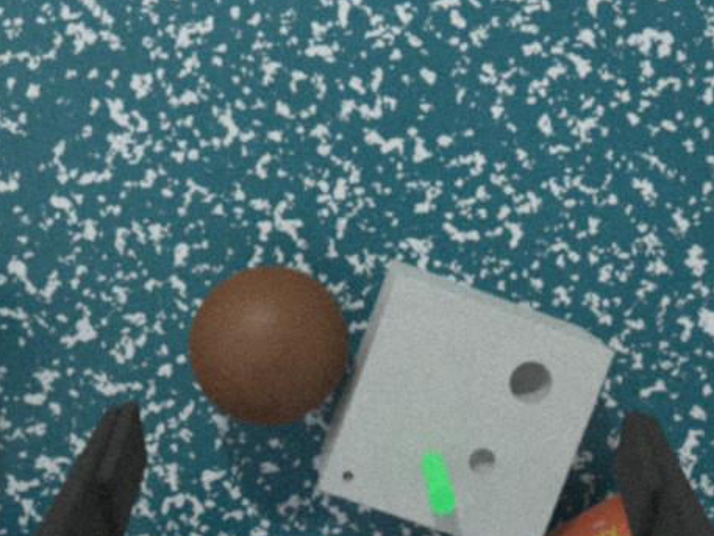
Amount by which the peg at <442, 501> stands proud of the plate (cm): 3 cm
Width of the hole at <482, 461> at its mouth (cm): 1 cm
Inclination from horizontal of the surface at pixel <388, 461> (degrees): 0 deg
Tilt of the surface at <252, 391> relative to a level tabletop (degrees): 23 deg
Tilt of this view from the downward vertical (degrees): 7 deg
